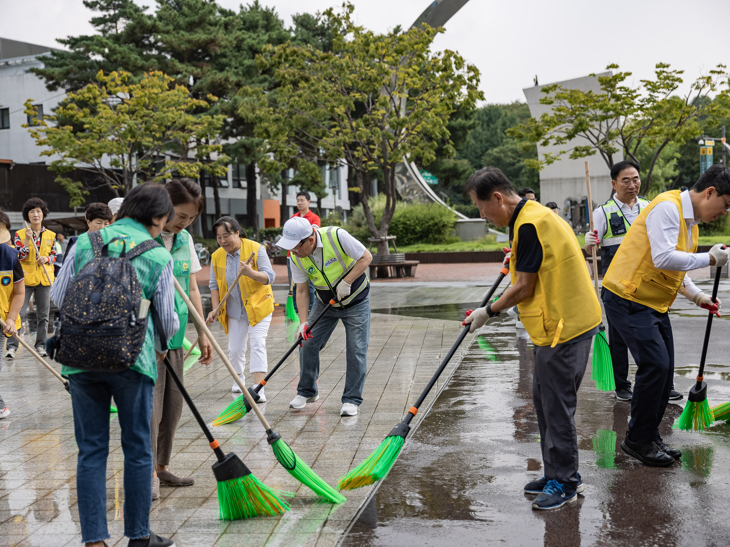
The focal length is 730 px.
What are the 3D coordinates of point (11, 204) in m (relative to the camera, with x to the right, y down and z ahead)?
(-15.96, -3.11, 32.85)

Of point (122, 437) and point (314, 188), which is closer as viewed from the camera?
point (122, 437)

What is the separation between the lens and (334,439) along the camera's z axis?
4.88 metres

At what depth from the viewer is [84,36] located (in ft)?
98.7

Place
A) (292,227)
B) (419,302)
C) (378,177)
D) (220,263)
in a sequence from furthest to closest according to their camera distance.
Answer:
1. (378,177)
2. (419,302)
3. (220,263)
4. (292,227)

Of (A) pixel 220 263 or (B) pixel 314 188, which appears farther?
(B) pixel 314 188

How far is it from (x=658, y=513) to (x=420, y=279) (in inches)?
678

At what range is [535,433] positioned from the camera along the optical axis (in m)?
4.88

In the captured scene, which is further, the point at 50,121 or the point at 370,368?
the point at 50,121

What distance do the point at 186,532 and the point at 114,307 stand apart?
4.16ft

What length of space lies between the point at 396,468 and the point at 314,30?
1498 inches

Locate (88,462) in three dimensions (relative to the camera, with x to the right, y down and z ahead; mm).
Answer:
(-1093, 746, 2877)

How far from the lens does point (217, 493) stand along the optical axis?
11.9 ft

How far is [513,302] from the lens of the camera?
353cm

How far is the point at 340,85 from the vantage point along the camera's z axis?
20813 millimetres

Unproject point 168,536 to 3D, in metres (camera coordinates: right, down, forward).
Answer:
(-0.90, 1.21, 3.35)

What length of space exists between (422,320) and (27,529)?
8.22 meters

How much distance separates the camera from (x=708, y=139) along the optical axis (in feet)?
103

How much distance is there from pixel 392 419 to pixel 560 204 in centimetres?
3027

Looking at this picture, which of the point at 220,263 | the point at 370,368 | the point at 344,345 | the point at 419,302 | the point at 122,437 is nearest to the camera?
the point at 122,437

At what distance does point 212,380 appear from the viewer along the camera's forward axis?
712 cm

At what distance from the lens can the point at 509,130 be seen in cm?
2242

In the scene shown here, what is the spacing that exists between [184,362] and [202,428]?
2265 millimetres
